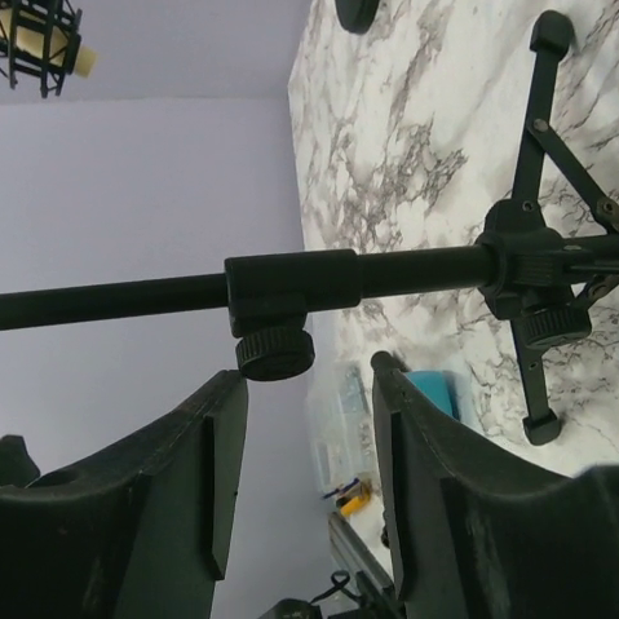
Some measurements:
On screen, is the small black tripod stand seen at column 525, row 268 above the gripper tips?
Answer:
yes
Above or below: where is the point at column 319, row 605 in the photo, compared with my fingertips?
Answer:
below
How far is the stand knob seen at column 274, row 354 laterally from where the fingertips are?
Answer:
0.4 in to the left
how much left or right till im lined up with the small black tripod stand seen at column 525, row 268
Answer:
2.8 in to the right
